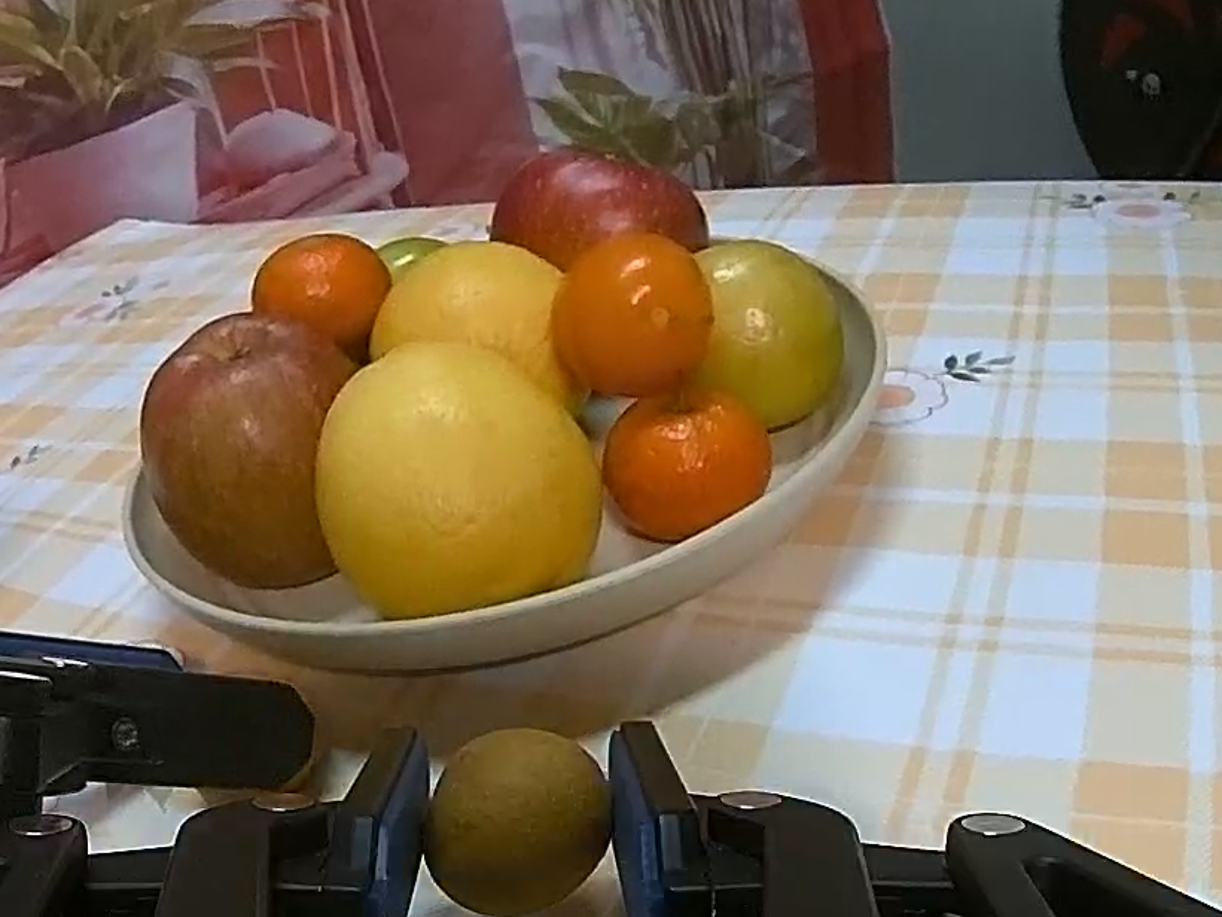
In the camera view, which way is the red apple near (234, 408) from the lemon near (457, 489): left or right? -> left
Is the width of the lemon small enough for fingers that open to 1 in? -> no
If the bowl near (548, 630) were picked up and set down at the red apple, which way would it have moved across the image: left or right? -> left
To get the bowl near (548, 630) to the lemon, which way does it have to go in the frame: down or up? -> up
